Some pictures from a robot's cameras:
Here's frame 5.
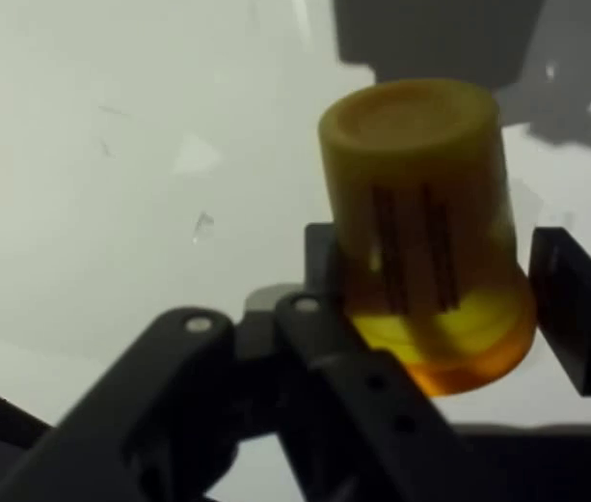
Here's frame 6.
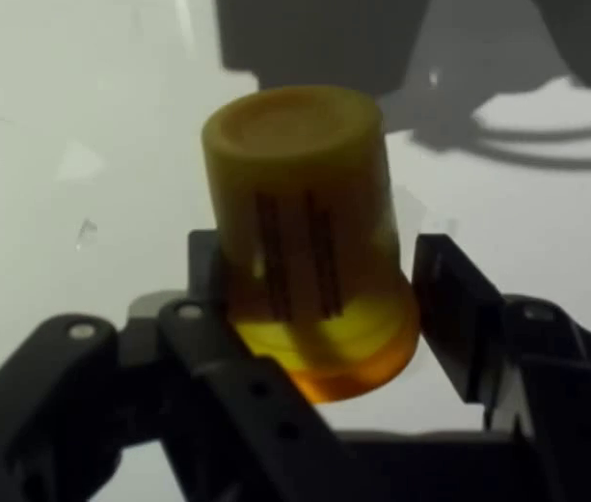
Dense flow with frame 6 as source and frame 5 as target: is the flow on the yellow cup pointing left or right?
Right
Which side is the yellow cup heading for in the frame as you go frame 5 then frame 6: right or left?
Left
